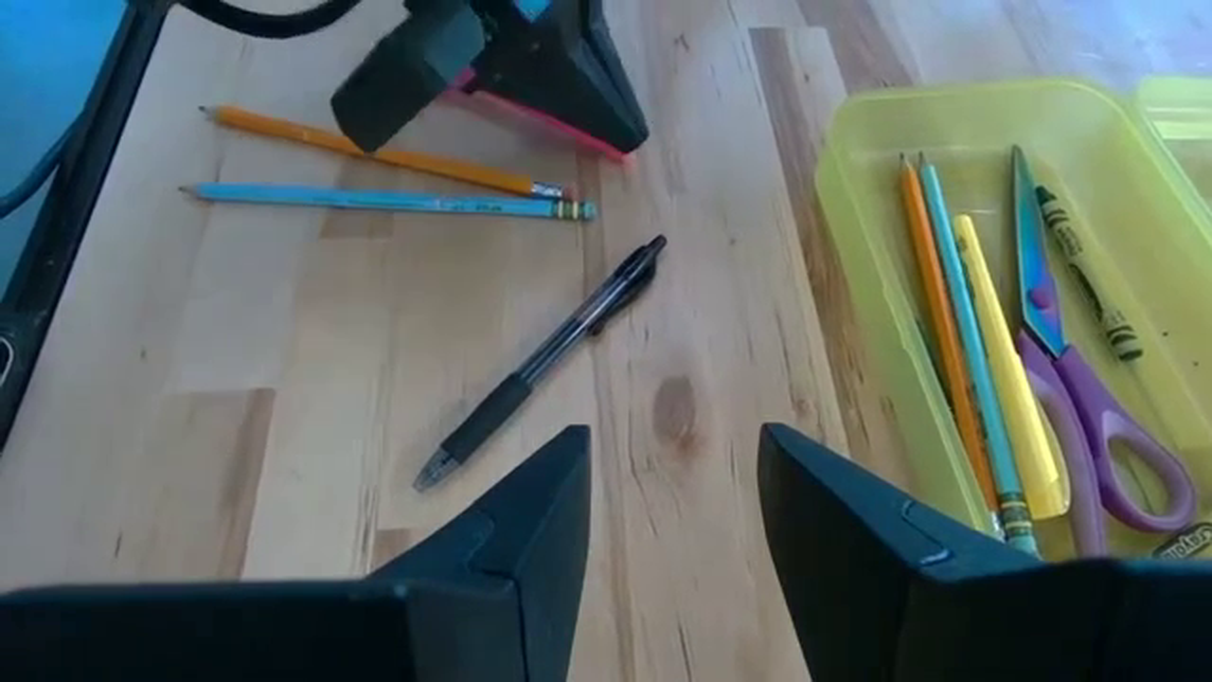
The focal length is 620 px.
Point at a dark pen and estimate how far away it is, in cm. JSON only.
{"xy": [629, 281], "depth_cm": 25.9}
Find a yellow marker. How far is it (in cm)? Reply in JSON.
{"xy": [1046, 476], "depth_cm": 20.8}
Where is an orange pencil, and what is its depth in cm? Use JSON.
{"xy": [957, 379], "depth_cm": 23.7}
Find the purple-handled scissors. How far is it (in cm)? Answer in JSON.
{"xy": [1091, 419], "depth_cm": 23.0}
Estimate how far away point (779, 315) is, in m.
0.260
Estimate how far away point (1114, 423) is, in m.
0.230
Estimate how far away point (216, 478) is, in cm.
22.2
